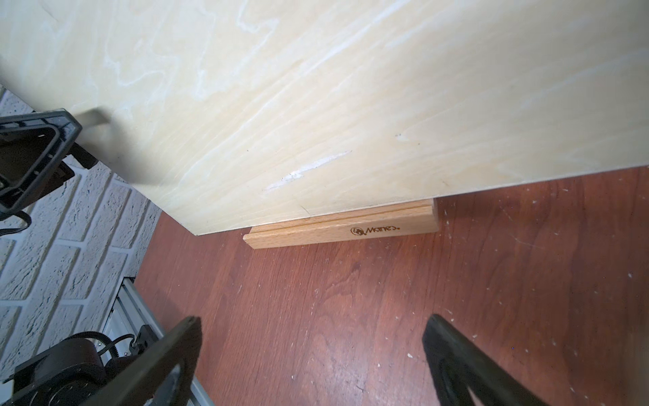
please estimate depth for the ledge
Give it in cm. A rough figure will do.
Relative to the camera, the ledge sits at a depth of 21 cm.

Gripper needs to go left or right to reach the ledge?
In this image, the ledge sits on the gripper's right.

